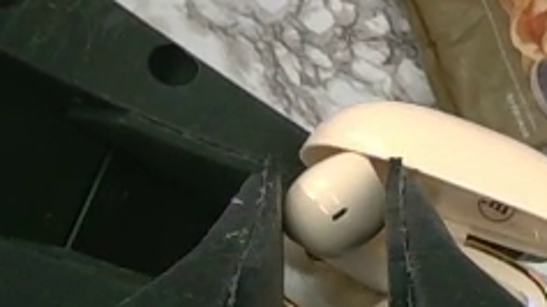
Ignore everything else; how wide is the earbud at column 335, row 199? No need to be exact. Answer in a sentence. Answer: That'd be about 17 millimeters.
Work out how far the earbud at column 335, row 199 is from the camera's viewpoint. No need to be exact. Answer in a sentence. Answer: The camera is 141 millimeters from the earbud at column 335, row 199.
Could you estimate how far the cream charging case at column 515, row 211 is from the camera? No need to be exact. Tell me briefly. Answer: About 151 millimeters.
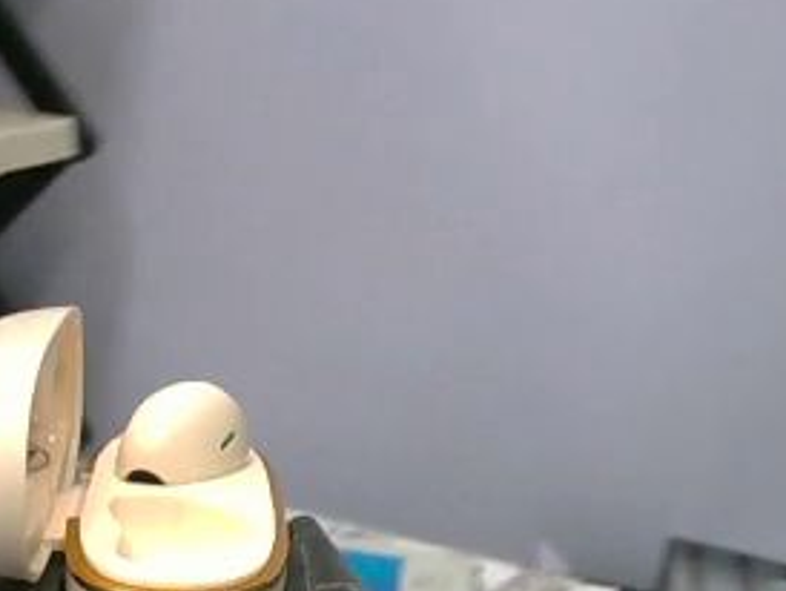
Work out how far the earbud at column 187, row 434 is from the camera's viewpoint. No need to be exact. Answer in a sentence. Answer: The camera is 128 millimeters from the earbud at column 187, row 434.
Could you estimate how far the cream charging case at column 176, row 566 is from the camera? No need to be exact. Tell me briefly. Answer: About 114 millimeters.
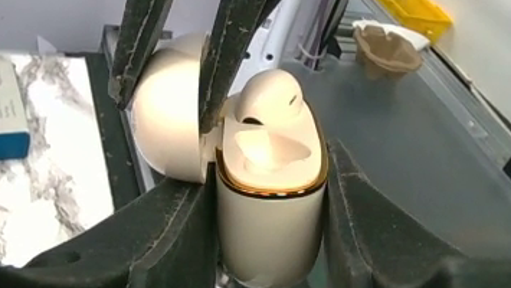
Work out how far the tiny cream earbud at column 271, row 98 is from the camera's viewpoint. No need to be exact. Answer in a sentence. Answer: The camera is 128 millimeters from the tiny cream earbud at column 271, row 98.
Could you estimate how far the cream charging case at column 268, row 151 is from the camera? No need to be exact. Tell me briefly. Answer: About 117 millimeters.
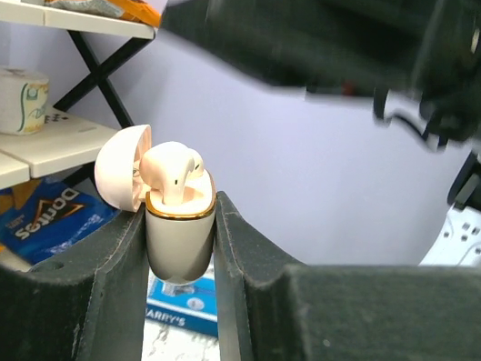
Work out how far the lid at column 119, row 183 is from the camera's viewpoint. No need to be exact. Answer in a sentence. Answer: The camera is 105 millimeters from the lid at column 119, row 183.
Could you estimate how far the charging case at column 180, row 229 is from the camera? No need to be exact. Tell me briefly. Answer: About 106 millimeters.
